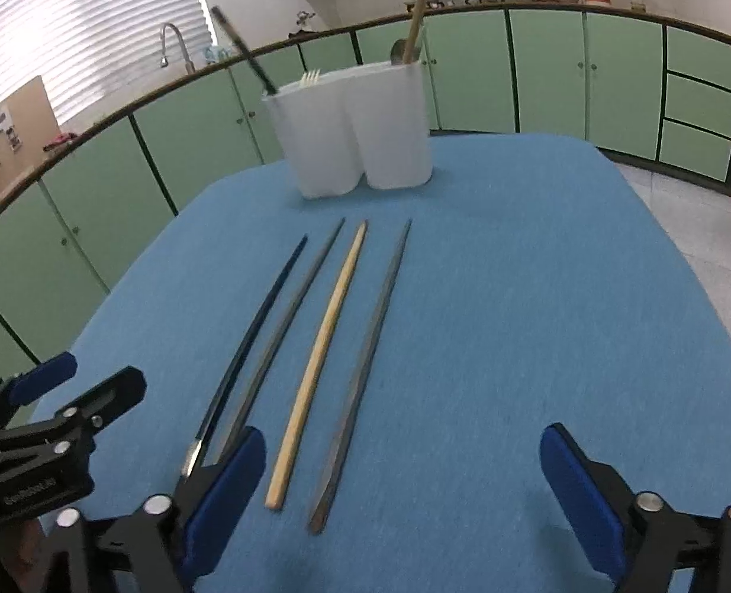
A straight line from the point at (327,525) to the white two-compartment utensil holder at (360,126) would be 307 millimetres long.
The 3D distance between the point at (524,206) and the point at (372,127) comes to 150 millimetres.
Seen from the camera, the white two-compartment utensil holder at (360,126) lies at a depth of 307 millimetres.
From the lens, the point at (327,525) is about 126 millimetres away.
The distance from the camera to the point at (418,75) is 271 millimetres.
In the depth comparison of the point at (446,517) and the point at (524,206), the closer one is the point at (446,517).
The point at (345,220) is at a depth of 315 millimetres.
